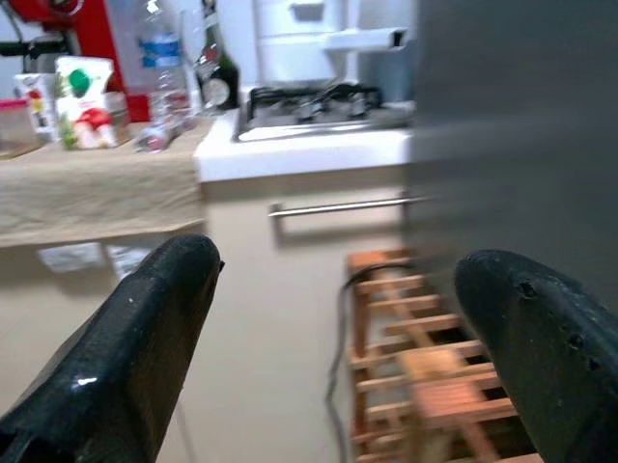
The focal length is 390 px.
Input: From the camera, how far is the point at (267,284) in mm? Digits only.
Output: 554
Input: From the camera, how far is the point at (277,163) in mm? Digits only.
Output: 480
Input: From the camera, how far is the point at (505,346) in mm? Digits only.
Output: 83
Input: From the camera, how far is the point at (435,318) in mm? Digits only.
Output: 416
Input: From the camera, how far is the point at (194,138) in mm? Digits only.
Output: 561
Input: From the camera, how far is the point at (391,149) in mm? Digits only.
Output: 492
